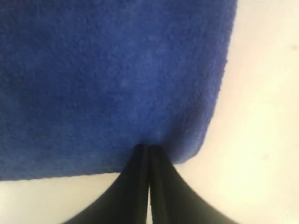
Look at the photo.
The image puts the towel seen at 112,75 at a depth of 4 inches.
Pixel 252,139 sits 5 inches from the camera.
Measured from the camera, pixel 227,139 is 5 inches away.
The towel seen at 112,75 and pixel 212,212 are 3 inches apart.
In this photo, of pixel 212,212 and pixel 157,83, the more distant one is pixel 157,83.
